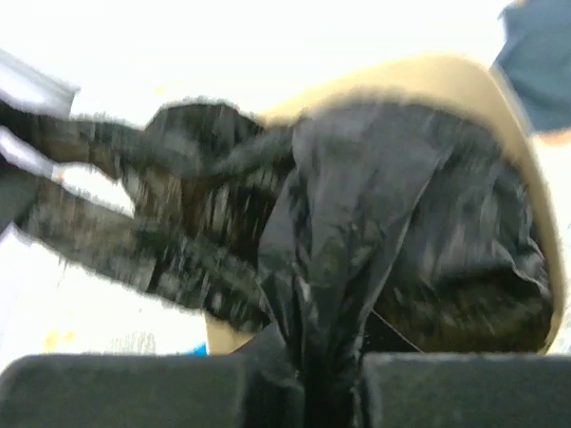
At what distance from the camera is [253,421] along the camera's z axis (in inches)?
1.37

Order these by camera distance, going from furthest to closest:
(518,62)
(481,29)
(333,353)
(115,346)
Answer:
(115,346), (481,29), (518,62), (333,353)

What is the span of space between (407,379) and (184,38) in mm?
841

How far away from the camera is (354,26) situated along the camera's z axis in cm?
66.1

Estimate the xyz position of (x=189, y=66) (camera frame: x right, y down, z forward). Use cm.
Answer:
(-16.3, -25.7, 81.8)

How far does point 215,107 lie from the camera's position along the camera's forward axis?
0.923ft

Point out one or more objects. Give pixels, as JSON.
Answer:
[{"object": "bin", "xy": [515, 163]}, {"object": "film", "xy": [356, 226]}]

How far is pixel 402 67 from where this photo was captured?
0.936ft

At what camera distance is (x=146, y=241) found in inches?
10.46

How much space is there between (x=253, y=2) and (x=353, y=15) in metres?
0.154

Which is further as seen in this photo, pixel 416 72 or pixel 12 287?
pixel 12 287

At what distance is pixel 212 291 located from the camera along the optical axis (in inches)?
10.52

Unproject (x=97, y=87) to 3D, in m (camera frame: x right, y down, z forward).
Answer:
(-0.364, -0.248, 0.937)

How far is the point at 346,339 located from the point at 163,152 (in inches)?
7.93

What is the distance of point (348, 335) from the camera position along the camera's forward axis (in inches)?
3.43

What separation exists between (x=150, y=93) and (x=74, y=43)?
6.06 inches

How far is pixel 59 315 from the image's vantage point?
2.505 ft

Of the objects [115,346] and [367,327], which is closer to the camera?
[367,327]
